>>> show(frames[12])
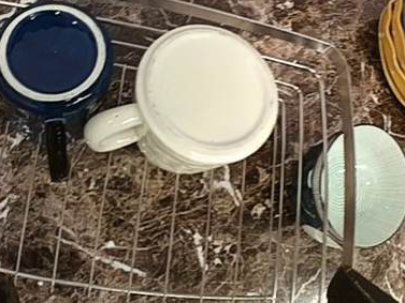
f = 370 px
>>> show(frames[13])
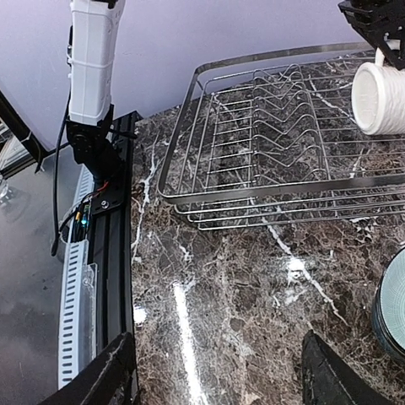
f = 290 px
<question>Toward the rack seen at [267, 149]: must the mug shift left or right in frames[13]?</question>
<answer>Left</answer>
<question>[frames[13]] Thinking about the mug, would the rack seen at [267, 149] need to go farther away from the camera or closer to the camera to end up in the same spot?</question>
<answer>Closer</answer>
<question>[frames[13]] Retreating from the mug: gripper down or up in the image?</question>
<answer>Down</answer>
